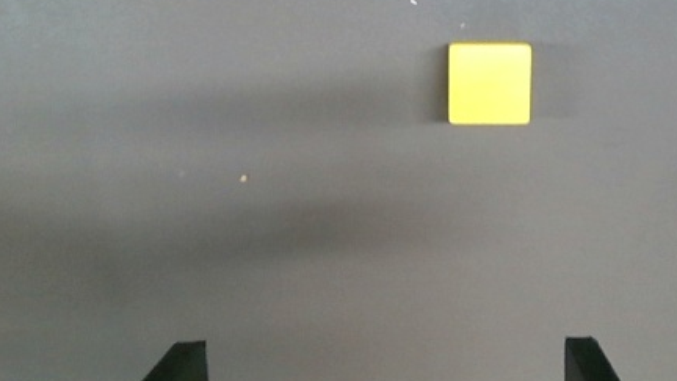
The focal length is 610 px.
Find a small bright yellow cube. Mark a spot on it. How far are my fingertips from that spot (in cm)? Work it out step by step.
Where the fingertips would meet: pixel (387, 350), depth ≈ 16.4 cm
Small bright yellow cube: pixel (488, 72), depth ≈ 36.3 cm
Ahead = object depth − fingertip depth = 36.3 − 16.4 = 19.9 cm
Right of the fingertips ≈ 4.7 cm
Down from the fingertips ≈ -9.4 cm
Straight-line distance = √(ahead² + right² + down²) = √(19.9² + 4.7² + (-9.4)²) = 22.5 cm
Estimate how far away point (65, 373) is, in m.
0.465
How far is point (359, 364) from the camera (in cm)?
45.6
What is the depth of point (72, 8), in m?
0.413
